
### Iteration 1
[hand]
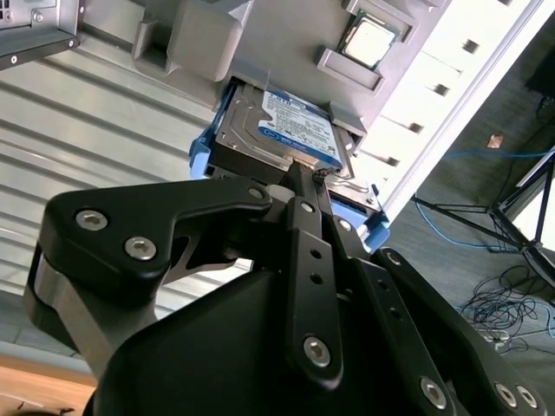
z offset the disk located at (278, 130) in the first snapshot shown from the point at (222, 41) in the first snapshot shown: 6.0 centimetres

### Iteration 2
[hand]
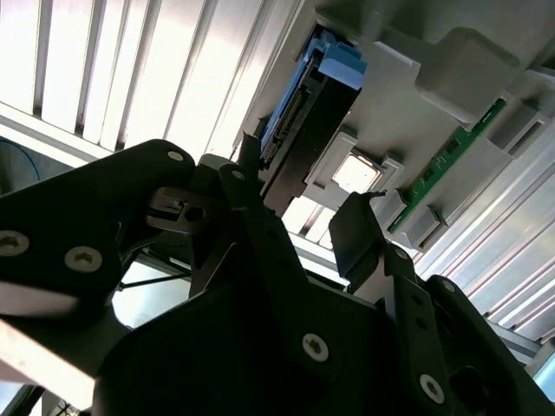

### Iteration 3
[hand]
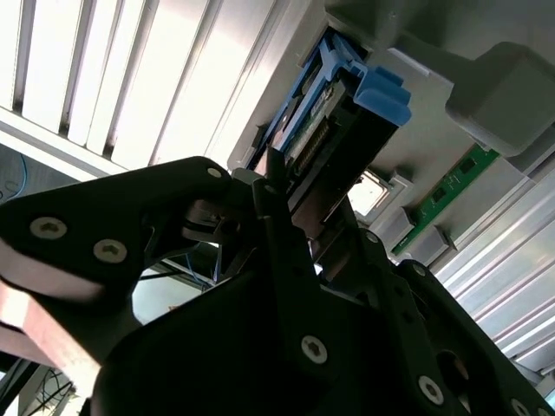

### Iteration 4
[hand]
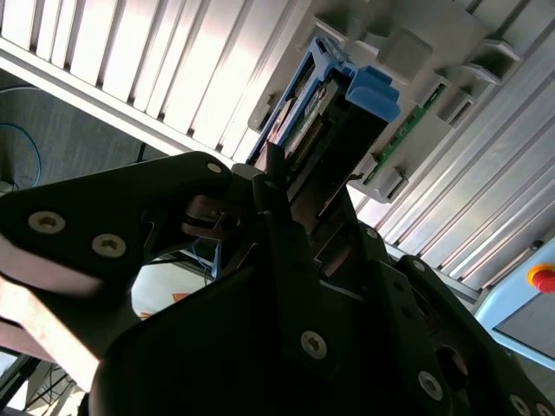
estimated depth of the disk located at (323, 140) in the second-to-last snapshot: 12.1 centimetres
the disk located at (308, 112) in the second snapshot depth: 13.7 centimetres
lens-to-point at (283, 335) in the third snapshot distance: 6.5 centimetres
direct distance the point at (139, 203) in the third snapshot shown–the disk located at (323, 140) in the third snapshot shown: 6.7 centimetres
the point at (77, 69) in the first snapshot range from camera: 30.3 centimetres
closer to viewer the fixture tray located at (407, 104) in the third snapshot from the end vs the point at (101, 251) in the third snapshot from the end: the point at (101, 251) in the third snapshot from the end
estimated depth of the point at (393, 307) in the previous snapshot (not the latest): 8.5 centimetres
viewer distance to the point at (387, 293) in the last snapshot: 8.8 centimetres
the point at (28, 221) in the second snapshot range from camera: 6.5 centimetres
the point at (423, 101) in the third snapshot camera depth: 24.2 centimetres
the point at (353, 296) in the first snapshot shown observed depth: 9.4 centimetres
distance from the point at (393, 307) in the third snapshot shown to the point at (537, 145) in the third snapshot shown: 22.5 centimetres
